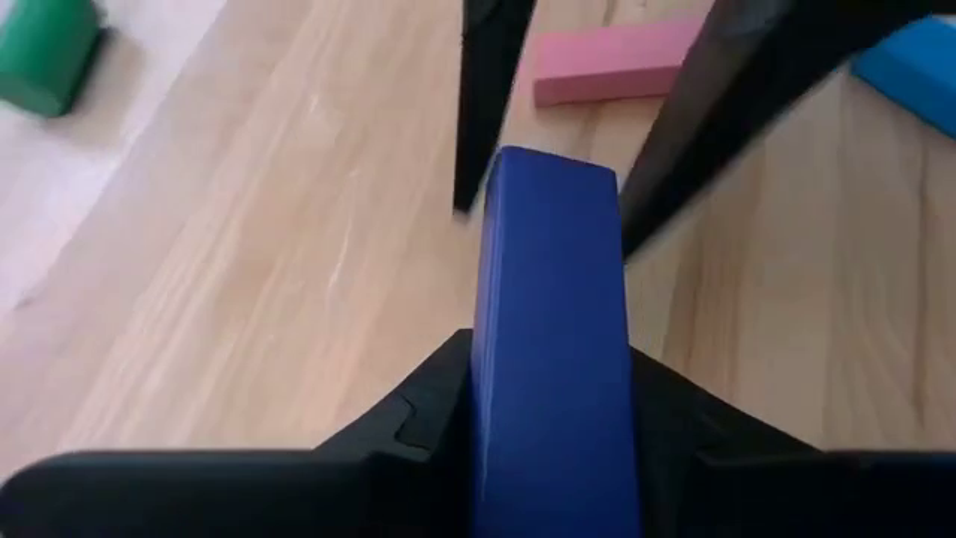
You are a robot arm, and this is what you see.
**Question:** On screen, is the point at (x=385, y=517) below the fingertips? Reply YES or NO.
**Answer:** YES

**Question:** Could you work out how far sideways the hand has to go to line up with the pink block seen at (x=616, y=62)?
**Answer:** right by 4.0 cm

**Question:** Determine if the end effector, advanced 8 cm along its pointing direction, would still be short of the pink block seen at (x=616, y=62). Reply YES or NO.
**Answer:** YES

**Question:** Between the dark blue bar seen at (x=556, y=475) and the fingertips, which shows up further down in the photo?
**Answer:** the dark blue bar seen at (x=556, y=475)

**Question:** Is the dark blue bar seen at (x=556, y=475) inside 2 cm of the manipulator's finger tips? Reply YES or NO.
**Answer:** NO

